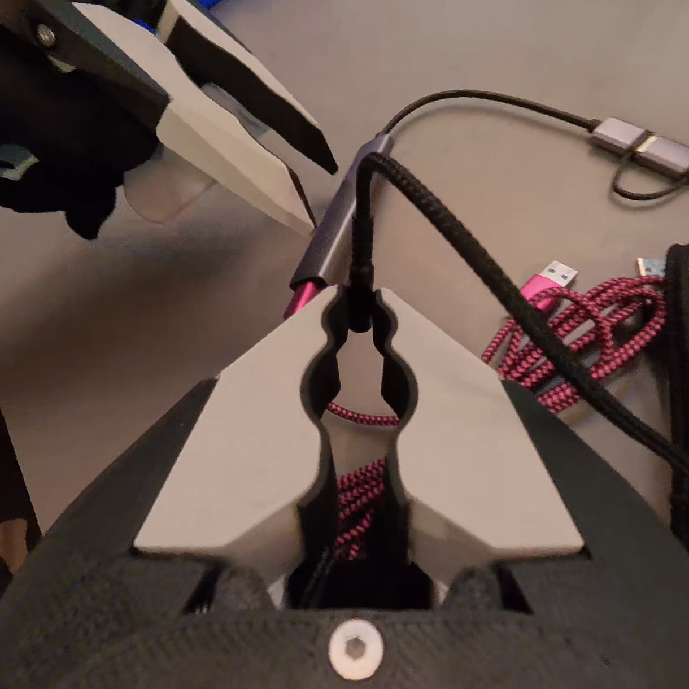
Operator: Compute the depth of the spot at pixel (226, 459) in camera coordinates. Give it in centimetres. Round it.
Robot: 8
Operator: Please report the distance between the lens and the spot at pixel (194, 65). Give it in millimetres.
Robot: 206
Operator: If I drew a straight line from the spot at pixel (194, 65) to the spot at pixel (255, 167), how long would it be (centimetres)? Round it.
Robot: 8
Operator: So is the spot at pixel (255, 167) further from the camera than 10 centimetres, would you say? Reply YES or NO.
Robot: YES
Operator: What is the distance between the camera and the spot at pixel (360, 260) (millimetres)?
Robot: 132
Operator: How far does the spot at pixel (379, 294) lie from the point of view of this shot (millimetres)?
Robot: 128
